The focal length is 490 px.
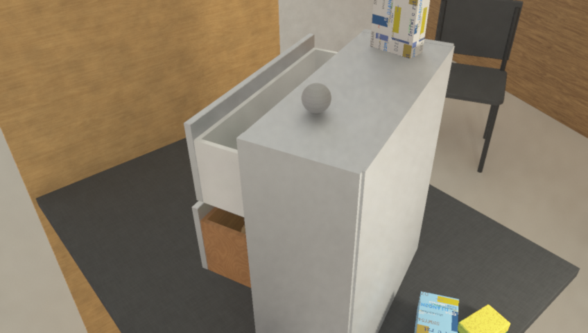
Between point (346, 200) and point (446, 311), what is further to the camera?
point (446, 311)

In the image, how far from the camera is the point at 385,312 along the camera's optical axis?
1.020 m

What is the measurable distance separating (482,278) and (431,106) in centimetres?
48.3

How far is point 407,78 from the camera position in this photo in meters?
0.787

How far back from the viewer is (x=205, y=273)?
1.138 m

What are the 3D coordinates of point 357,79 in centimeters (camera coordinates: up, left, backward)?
(14.0, -10.2, -78.5)

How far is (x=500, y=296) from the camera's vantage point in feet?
3.512

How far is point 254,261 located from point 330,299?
0.438 ft

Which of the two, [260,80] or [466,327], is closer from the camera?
[260,80]

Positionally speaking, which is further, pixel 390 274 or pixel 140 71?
pixel 140 71

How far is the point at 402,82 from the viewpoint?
2.535ft

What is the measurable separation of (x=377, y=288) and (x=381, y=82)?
358 millimetres

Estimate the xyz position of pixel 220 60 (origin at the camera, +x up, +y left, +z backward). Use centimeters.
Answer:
(34.3, 23.7, -158.2)

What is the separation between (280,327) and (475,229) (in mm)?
644

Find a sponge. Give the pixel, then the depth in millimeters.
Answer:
(484, 322), 980 millimeters

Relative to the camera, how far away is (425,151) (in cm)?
92.0

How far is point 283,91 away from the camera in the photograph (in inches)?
36.64

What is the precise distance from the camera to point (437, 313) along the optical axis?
3.147 feet

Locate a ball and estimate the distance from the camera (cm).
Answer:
(316, 98), 66.8 cm
